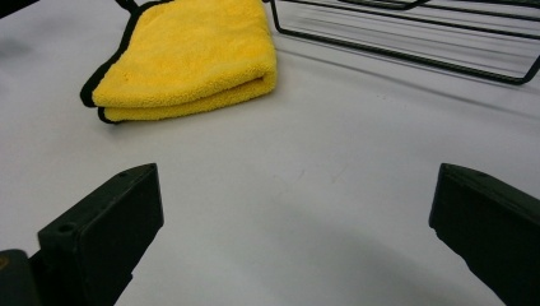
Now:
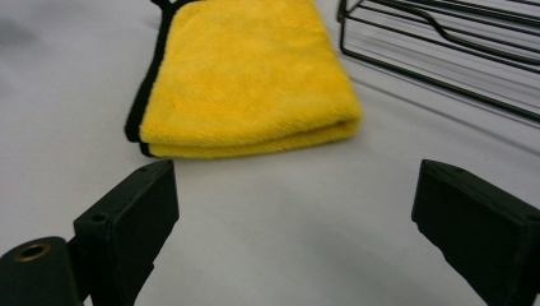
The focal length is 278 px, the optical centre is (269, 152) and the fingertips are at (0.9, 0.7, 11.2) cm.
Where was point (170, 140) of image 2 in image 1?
[117, 102]
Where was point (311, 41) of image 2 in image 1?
[249, 23]
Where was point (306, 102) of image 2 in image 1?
[231, 65]
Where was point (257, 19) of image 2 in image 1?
[208, 12]
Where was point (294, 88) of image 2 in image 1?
[227, 58]
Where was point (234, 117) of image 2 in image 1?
[175, 84]
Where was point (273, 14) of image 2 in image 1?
[221, 7]
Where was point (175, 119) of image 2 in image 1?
[125, 88]
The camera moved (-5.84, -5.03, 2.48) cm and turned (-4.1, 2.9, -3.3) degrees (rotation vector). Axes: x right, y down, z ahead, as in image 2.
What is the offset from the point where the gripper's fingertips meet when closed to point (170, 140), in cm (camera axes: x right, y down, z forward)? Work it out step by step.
Same point in image 1: (117, 102)
Lens distortion: small
With the camera's turn undone = (117, 102) rotated by (4.1, -2.9, 3.3) degrees = (99, 70)
Disparity in x = 99 - 170 = -71 px
Pixels from centre = 99 - 269 = -170 px
Depth = (focal length * move right - pixels from centre * move ahead) / disparity = (278 * (-5.84) - (-170) * 2.48) / (-71) = (-1623.52 - (-421.6)) / (-71) = -1201.92 / (-71) = 16.9 cm
Right of the camera = (x - centre x) * depth / focal length = (170 - 269) * 16.9 / 278 = -6.0 cm
Down from the camera = (y - centre y) * depth / focal length = (140 - 152) * 16.9 / 278 = -0.7 cm
Offset = (right, down, depth) - fingertips = (-6.0, -0.7, 16.9) - (0.9, 0.7, 11.2) = (-6.9, -1.4, 5.7) cm
Would the fingertips close on that exact spot? no
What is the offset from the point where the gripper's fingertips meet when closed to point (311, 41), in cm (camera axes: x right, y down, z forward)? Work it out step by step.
Same point in image 1: (249, 23)
Lens distortion: small
With the camera's turn undone = (249, 23) rotated by (4.1, -2.9, 3.3) degrees = (242, -4)
Disparity in x = 242 - 311 = -69 px
Pixels from centre = 242 - 269 = -27 px
Depth = (focal length * move right - pixels from centre * move ahead) / disparity = (278 * (-5.84) - (-27) * 2.48) / (-69) = (-1623.52 - (-66.96)) / (-69) = -1556.56 / (-69) = 22.6 cm
Right of the camera = (x - centre x) * depth / focal length = (311 - 269) * 22.6 / 278 = 3.4 cm
Down from the camera = (y - centre y) * depth / focal length = (41 - 152) * 22.6 / 278 = -9.0 cm
Offset = (right, down, depth) - fingertips = (3.4, -9.0, 22.6) - (0.9, 0.7, 11.2) = (2.5, -9.7, 11.4) cm
Would the fingertips close on that exact spot? no
